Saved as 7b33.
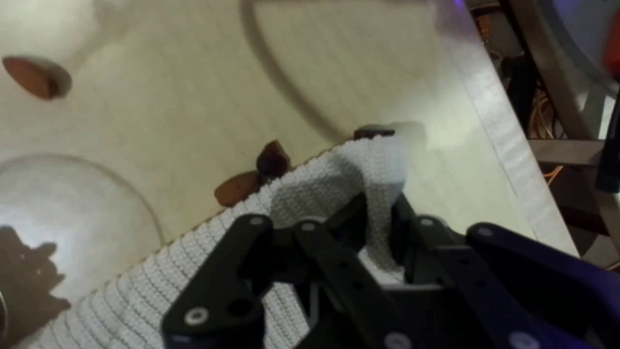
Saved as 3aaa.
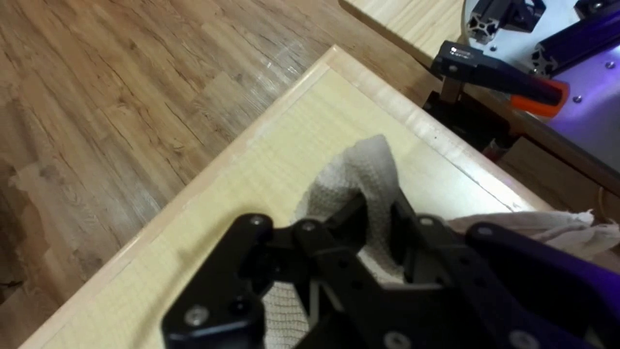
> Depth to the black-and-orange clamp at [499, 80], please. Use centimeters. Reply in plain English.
Somewhere near 27.1cm.
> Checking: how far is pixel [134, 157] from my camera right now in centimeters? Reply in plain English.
134.7cm.
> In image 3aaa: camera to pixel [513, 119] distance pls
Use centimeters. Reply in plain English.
It's roughly 29.4cm from the lens.
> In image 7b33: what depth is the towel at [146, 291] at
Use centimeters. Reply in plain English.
I'd estimate 14.1cm.
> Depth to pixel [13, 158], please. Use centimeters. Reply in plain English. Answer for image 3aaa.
About 147.0cm.
